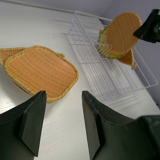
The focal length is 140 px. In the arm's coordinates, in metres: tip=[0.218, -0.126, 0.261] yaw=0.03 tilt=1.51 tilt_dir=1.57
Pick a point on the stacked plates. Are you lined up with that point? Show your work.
Stacked plates: pixel (40, 70)
Where the gripper would land if lowered straight down: (17, 138)
Error right in the picture ≈ 0.015 m
Error up in the picture ≈ 0.174 m
Picture right, in the arm's axes = (cos(yaw), sin(yaw)) = (cos(0.03), sin(0.03)) = (1.000, 0.030)
Picture up, in the arm's axes = (-sin(yaw), cos(yaw)) = (-0.030, 1.000)
Move = error right × picture right + error up × picture up = 0.015 × (1.000, 0.030) + 0.174 × (-0.030, 1.000) = (0.010, 0.174) m
Target = tip + move = (0.218, -0.126) + (0.010, 0.174) = (0.228, 0.048) m
Distance to move = √(0.010² + 0.174²) = 0.174 m
Lined up (within 0.02 m)? 0.174 ≥ 0.02, so no
